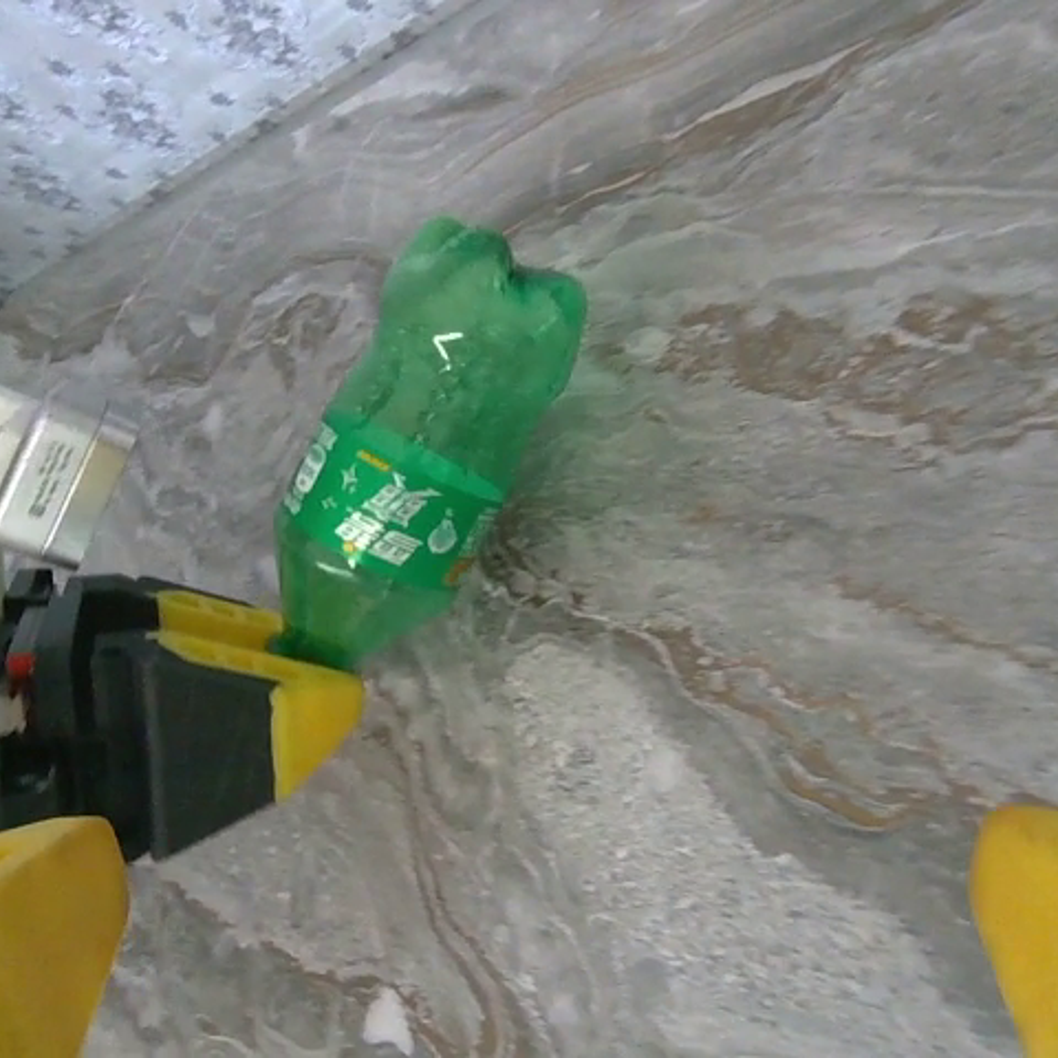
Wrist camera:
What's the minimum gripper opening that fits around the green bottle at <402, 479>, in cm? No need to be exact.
Approximately 6 cm.

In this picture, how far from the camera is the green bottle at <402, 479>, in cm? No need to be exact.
The green bottle at <402, 479> sits about 24 cm away.

